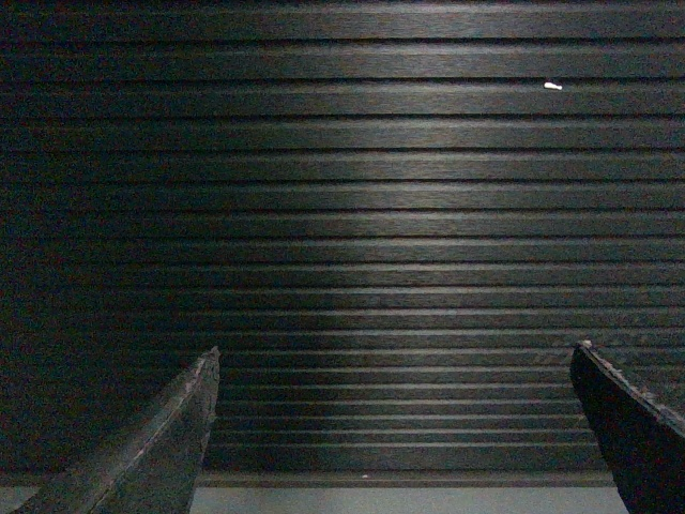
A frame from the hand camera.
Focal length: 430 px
So how far away from us is point <313, 50> in this picture? Use millimetres.
265 mm
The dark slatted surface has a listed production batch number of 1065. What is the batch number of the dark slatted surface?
Batch number 1065
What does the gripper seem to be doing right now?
It seems to be facing a dark slatted surface with its jaws open and empty.
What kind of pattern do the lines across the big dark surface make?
Stripes
How far into the scene is the panel near <385, 218>, counting from the camera? Use millimetres.
317 mm
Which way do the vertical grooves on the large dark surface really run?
Horizontally
